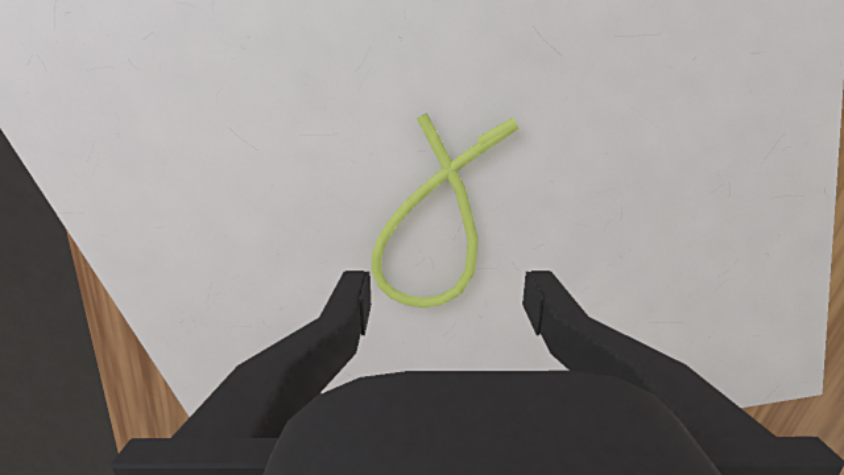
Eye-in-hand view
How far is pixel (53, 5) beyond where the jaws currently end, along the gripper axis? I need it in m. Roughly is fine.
About 0.11 meters.
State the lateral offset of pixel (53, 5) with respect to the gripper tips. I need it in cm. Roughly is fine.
Left by 20 centimeters.
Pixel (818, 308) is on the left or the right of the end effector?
Right.
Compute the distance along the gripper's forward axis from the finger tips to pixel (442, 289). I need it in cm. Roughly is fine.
About 10 centimeters.
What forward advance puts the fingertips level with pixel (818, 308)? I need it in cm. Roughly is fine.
About 9 centimeters.
